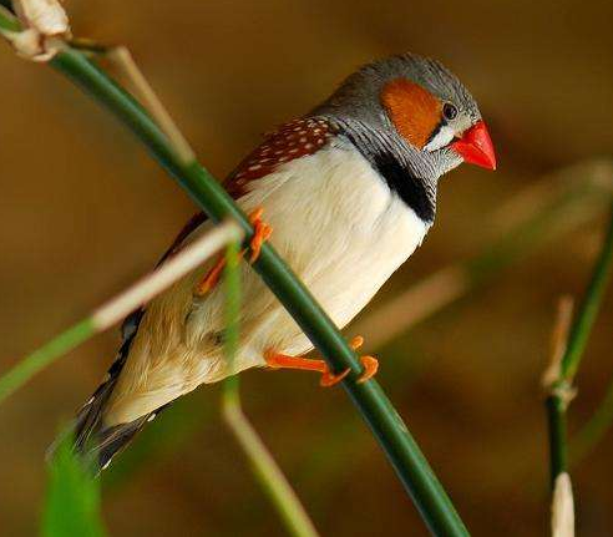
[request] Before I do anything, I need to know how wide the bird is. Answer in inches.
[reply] 1.7in
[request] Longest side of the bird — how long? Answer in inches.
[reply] 3.8in
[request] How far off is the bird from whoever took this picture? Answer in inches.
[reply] 11.2in
